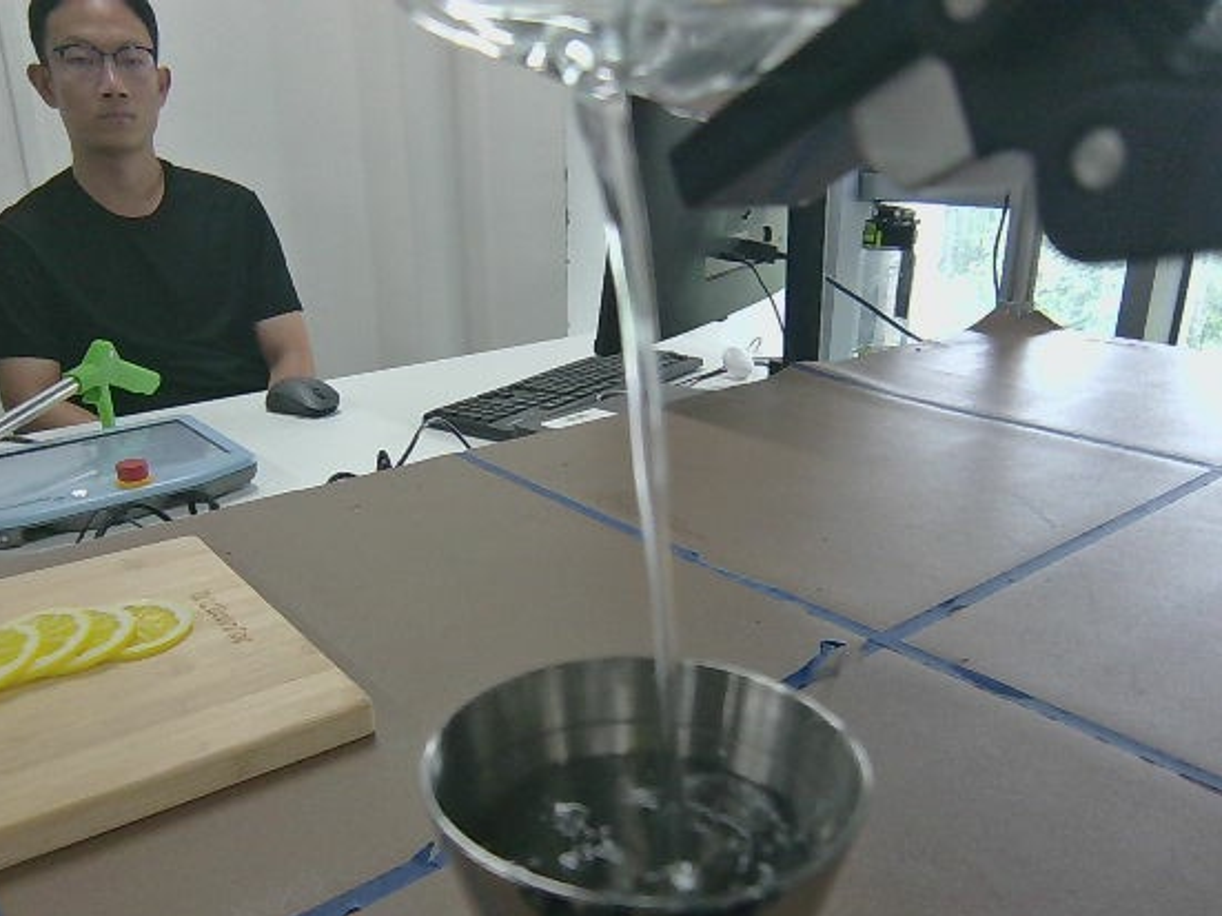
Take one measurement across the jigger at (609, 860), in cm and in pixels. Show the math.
Actual size ≈ 3.7 cm
Opposite edges: (451, 860), (839, 860)
Size in pixels = 839 − 451 = 388 px
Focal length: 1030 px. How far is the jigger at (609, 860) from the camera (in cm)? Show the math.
Distance from the camera = focal length × actual size / size in pixels = 1030 × 3.7 / 388 = 9.8 cm
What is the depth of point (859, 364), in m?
1.069
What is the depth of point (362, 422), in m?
1.265
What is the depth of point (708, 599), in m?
0.561
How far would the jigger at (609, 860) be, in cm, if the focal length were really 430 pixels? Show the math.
Distance from the camera = focal length × actual size / size in pixels = 430 × 3.7 / 388 = 4.1 cm
